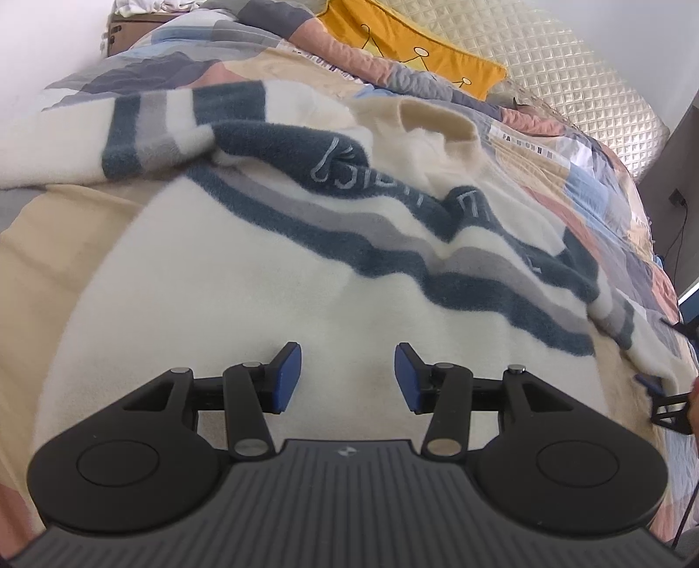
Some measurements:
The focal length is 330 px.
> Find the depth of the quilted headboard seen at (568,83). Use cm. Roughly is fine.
95 cm
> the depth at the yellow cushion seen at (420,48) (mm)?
861 mm
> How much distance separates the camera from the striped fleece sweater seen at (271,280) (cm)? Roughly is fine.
21 cm
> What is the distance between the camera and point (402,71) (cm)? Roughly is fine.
69 cm
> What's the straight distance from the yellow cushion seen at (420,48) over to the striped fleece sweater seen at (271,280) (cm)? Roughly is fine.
101 cm
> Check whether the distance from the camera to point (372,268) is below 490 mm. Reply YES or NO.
YES
